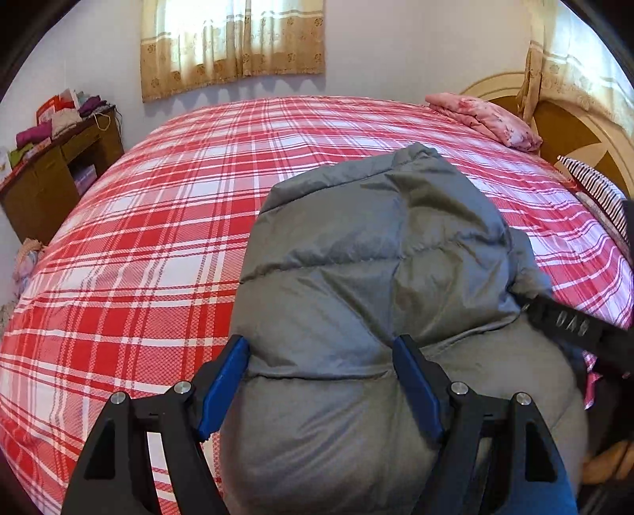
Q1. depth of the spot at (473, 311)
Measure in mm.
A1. Approx. 108 millimetres

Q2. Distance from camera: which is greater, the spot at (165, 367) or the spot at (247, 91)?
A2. The spot at (247, 91)

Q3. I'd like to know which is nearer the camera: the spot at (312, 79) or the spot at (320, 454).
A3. The spot at (320, 454)

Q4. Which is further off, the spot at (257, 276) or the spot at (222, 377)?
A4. The spot at (257, 276)

